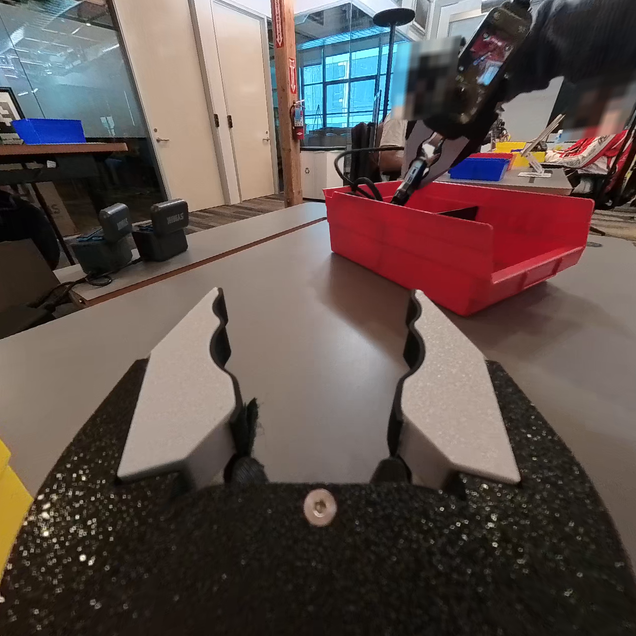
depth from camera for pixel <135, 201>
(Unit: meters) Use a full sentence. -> By my estimate, pixel <135, 201> is 3.47 m from the camera.
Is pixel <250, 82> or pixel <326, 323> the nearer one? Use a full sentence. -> Pixel <250, 82> and pixel <326, 323> differ in depth, and the closer of them is pixel <326, 323>.
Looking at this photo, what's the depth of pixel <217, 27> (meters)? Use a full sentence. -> The distance between the lens and pixel <217, 27> is 3.52 m.
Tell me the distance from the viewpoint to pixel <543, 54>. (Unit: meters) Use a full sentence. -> The z-distance from the camera to pixel <543, 54> is 0.30 m.
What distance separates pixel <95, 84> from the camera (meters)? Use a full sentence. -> The range from the camera to pixel <95, 84> is 2.81 m.
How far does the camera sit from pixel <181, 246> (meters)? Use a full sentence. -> Pixel <181, 246> appears at a camera distance of 0.49 m.
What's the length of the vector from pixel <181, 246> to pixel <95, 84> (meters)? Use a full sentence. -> The straight-line distance between pixel <181, 246> and pixel <95, 84> is 3.83 m.
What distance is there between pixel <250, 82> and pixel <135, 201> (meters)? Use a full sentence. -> distance from pixel <250, 82> to pixel <135, 201> is roughly 2.55 m
